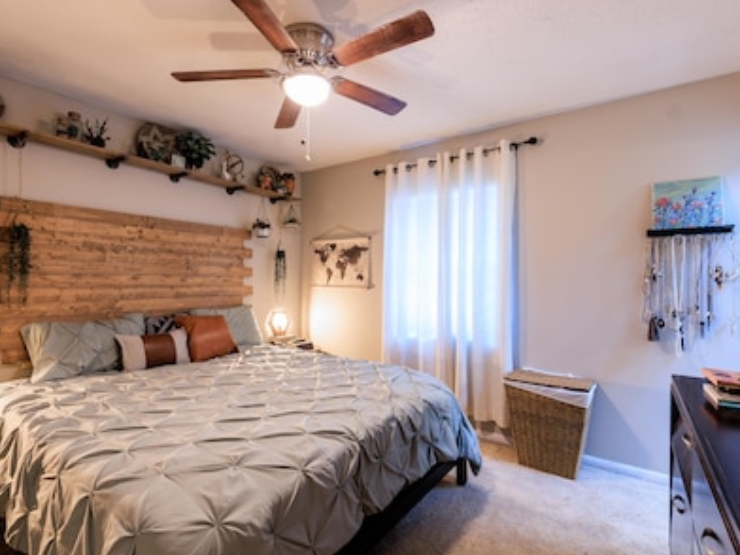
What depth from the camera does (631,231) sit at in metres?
3.03

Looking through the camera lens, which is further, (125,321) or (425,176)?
(425,176)

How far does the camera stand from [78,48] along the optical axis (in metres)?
2.19

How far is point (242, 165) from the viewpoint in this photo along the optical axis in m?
4.02

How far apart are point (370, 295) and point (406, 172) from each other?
1.28 metres

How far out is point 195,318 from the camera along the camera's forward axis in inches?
129

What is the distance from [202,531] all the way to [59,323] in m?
2.21

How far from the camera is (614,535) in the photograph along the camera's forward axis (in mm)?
2315

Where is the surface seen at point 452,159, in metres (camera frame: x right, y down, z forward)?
(0.69, -1.05, 3.75)

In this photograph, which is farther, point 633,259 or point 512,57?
point 633,259

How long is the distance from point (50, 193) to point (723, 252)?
14.6 ft

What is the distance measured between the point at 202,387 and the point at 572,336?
2.65 m

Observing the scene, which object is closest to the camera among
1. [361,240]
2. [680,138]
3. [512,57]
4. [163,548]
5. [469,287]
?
[163,548]

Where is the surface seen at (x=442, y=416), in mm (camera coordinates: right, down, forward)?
(399, 808, 2462)

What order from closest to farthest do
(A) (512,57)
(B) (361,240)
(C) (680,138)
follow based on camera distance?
1. (A) (512,57)
2. (C) (680,138)
3. (B) (361,240)

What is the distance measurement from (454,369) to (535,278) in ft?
3.37

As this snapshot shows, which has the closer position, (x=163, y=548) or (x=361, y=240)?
(x=163, y=548)

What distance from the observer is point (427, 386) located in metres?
2.62

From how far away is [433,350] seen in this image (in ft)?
12.7

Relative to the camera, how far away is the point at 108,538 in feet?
3.68

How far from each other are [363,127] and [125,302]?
7.87 feet

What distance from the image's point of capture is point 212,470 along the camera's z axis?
4.60 ft

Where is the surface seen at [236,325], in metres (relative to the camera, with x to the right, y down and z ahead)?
(-1.24, 0.44, 3.66)
